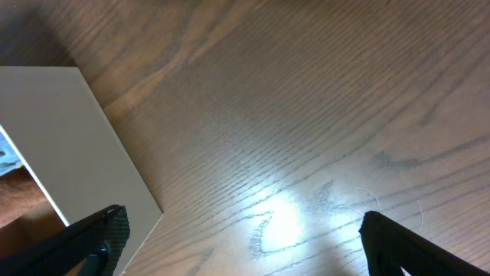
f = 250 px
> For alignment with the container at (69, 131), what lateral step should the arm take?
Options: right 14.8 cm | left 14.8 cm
left 14.8 cm
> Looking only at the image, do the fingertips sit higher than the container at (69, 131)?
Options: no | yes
no
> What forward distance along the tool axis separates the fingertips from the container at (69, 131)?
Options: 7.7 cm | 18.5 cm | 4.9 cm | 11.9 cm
11.9 cm
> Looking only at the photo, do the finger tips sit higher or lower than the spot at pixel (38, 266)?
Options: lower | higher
higher
